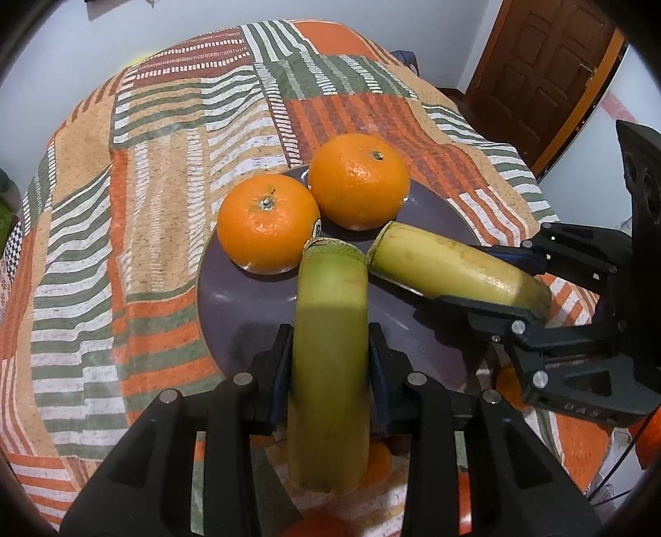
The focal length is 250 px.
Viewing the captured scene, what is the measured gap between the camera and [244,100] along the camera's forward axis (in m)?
0.229

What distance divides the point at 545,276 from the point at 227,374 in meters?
0.274

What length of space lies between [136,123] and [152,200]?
129mm

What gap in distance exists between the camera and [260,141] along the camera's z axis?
7.93 inches

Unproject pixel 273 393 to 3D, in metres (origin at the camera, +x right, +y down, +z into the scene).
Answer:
(-0.019, 0.041, 0.073)

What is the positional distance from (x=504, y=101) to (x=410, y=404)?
2087mm

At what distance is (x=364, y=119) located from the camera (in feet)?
0.807

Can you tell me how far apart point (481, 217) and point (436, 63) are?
1.819 metres

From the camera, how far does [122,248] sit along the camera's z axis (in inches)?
6.16

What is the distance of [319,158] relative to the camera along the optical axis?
5.73 inches

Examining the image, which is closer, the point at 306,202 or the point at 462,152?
the point at 306,202

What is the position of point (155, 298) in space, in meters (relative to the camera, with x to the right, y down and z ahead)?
(-0.120, 0.022, 0.142)

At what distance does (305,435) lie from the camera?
7.8cm

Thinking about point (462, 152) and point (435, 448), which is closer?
point (435, 448)

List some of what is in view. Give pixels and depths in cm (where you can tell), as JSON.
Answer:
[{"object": "dark plate", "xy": [247, 305], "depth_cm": 14.6}, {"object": "brown wooden door", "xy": [541, 70]}]

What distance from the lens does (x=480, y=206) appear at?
198 mm

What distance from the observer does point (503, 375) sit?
0.125 metres

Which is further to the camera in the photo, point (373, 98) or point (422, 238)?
point (373, 98)
